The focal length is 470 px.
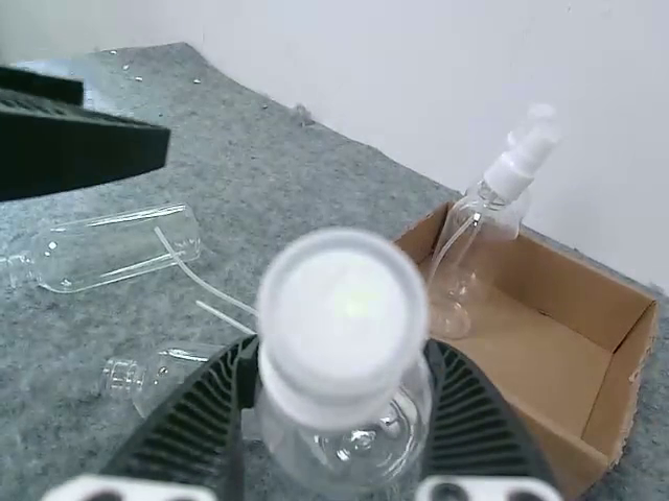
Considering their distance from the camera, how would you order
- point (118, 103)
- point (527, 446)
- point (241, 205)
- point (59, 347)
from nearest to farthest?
point (527, 446) < point (59, 347) < point (241, 205) < point (118, 103)

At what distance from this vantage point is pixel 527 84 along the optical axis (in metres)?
0.412

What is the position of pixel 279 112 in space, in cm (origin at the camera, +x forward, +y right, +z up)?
(57.1, -8.0, 16.8)

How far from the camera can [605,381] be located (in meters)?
0.304

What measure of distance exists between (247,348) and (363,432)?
36 mm

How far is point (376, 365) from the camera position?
0.100 metres

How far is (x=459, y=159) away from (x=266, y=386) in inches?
16.17

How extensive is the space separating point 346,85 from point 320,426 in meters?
0.475

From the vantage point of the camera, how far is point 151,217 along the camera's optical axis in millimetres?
364

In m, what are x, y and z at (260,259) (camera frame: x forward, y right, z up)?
(0.349, -0.063, -0.006)

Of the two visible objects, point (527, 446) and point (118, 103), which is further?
point (118, 103)

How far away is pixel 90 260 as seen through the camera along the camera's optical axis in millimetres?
316

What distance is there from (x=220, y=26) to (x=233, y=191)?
0.316 m

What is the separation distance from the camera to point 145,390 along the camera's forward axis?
24.7 centimetres

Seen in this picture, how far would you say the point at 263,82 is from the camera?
599 mm

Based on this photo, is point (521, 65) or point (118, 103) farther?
point (118, 103)

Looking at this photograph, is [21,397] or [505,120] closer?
[21,397]

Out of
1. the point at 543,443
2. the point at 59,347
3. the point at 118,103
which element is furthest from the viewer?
the point at 118,103

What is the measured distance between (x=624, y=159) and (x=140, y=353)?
0.389 meters

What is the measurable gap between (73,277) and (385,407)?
0.263 metres

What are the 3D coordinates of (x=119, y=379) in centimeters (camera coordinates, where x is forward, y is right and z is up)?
(25.0, -11.9, -6.8)

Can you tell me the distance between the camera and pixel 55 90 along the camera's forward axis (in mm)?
147

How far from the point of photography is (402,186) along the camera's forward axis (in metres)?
0.479
